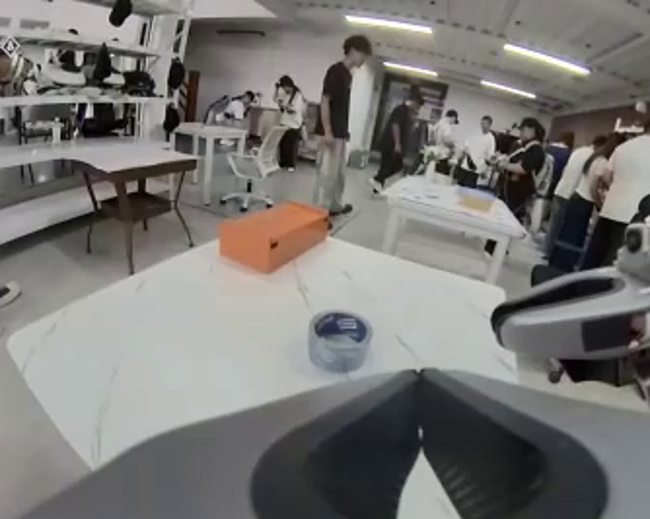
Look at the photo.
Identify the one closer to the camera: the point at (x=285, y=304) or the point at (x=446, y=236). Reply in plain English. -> the point at (x=285, y=304)
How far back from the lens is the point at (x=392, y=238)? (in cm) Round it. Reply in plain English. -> Looks like 130cm.
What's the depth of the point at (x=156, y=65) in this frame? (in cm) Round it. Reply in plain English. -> Its depth is about 252cm.
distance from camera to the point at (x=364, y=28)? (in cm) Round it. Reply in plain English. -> About 399cm.
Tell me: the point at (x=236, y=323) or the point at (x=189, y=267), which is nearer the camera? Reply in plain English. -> Should be the point at (x=236, y=323).
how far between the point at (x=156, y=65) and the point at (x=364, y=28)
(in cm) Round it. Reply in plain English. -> Best guess: 332cm.
